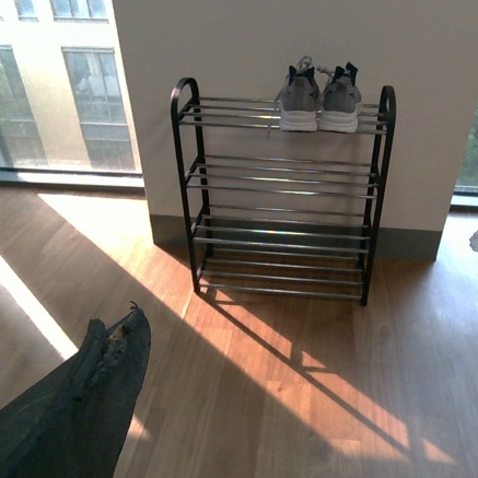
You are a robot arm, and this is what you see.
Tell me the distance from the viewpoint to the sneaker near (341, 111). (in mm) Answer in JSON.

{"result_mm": 906}

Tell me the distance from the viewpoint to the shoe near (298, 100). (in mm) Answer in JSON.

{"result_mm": 905}

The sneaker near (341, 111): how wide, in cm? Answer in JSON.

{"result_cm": 7.9}

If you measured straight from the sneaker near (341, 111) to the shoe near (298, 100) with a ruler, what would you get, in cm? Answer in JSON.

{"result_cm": 9.4}

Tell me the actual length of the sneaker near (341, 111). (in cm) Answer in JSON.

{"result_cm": 14.1}

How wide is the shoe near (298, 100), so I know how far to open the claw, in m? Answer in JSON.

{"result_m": 0.086}

